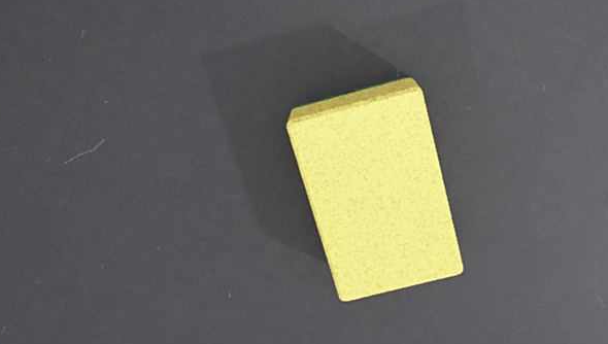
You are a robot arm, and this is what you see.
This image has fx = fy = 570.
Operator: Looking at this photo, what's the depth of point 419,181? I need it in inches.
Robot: 11.9 inches
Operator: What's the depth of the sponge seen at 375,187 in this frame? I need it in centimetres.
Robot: 30.5 centimetres
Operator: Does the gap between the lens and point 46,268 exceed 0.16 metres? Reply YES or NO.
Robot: YES
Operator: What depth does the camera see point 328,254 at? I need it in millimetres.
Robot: 321 millimetres
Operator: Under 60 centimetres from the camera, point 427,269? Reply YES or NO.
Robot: YES
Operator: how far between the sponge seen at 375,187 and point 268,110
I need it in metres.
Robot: 0.079 metres
